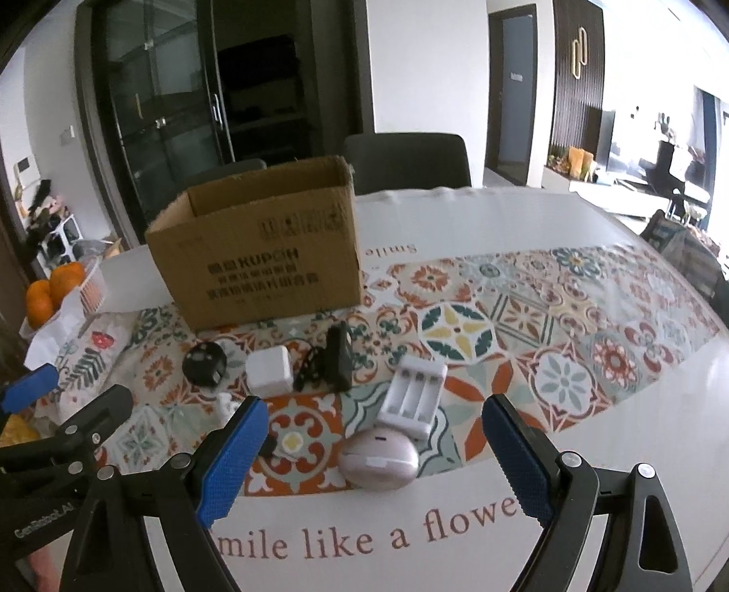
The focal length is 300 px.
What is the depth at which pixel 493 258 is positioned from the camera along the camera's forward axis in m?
0.43

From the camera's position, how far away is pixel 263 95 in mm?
1357

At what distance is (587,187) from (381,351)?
268.5 centimetres

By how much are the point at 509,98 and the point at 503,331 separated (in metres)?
3.88

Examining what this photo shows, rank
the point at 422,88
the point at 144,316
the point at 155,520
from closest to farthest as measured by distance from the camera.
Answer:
the point at 155,520, the point at 144,316, the point at 422,88

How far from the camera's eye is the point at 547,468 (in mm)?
59

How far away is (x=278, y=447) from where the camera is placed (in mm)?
231

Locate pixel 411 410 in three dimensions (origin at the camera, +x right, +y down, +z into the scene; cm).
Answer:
(4.1, 9.9, 24.4)

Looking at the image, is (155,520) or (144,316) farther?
(144,316)

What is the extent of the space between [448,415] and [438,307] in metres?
0.14

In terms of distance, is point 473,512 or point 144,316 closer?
point 473,512

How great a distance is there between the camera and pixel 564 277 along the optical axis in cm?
38.3

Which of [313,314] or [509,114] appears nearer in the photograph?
[313,314]

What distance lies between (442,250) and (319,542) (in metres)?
0.42

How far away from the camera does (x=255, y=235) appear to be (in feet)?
0.91

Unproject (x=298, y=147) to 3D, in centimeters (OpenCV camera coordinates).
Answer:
(-39.8, -89.2, 160.0)

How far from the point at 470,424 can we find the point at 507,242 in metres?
0.35

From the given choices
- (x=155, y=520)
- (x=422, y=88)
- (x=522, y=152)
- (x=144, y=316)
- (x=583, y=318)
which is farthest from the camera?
(x=522, y=152)

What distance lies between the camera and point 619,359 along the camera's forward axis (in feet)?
0.84

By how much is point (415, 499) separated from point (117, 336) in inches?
16.94

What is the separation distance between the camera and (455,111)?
125.6 cm

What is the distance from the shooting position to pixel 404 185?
0.80 m

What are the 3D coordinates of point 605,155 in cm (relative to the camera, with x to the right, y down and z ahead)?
(242.4, -150.3, 204.7)
